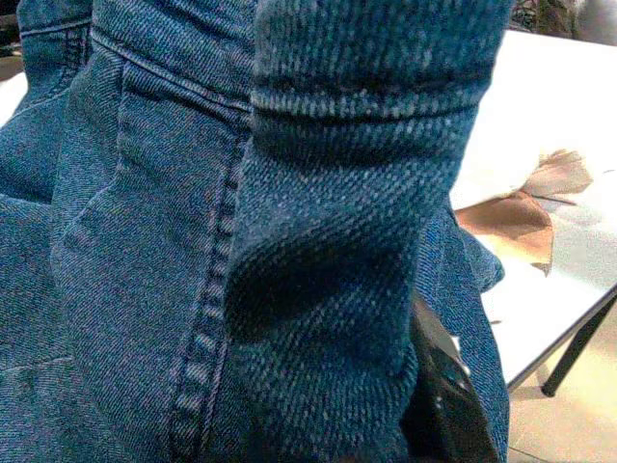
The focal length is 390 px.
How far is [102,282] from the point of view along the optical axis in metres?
0.090

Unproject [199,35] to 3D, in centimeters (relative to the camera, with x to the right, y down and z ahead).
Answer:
(-2.6, -4.5, 8.8)

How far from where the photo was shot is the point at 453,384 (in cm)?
6.1

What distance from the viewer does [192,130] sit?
0.090 meters

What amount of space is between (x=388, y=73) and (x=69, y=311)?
0.286 feet

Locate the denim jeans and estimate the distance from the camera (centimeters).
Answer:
(240, 251), 5.9 centimeters

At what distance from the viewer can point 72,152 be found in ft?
0.363

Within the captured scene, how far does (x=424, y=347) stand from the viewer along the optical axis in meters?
0.063

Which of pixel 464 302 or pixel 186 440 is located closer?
pixel 186 440

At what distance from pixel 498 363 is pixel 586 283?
14.1 centimetres

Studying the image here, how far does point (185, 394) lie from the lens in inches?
3.02

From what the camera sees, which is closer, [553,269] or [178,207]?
[178,207]

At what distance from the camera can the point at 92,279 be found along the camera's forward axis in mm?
91

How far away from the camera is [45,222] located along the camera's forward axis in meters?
0.116

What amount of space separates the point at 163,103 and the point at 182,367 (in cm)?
6.0

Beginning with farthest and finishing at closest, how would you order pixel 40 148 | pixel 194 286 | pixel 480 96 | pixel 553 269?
pixel 553 269 > pixel 40 148 > pixel 194 286 > pixel 480 96

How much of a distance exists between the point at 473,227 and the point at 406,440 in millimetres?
195

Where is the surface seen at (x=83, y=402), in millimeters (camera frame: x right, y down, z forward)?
(-54, 40, 91)
